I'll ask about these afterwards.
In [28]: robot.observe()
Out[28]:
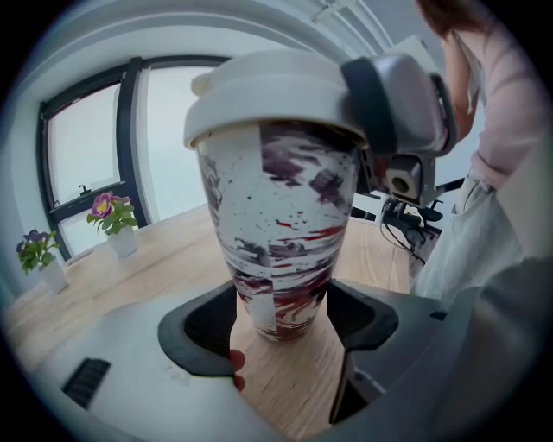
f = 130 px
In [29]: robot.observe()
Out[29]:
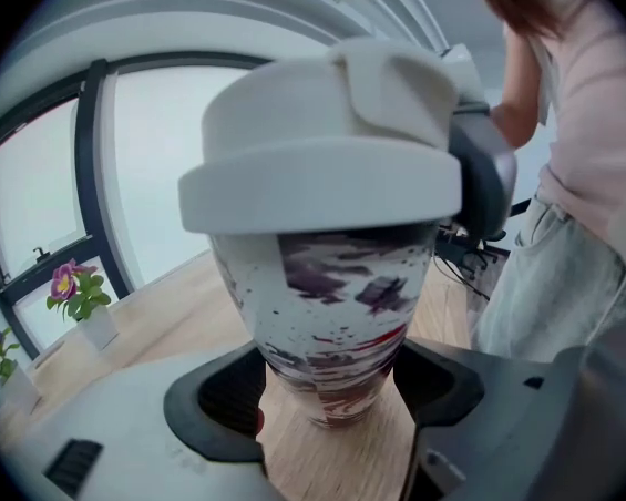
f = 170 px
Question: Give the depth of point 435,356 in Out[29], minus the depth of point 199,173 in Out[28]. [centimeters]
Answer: -75.4 cm

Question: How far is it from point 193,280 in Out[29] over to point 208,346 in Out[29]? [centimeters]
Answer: about 24.9 cm

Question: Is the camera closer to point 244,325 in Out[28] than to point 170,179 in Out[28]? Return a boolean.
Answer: true

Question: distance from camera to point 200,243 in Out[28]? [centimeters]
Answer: about 26.9 cm

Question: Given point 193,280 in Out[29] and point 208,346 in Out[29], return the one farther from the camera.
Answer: point 193,280 in Out[29]

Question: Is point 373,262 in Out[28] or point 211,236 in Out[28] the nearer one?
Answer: point 373,262 in Out[28]

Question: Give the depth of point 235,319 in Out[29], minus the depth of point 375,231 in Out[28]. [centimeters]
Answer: -8.4 cm

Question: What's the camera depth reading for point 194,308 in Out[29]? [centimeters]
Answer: about 26.3 cm

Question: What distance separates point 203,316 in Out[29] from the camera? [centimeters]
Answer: about 24.4 cm

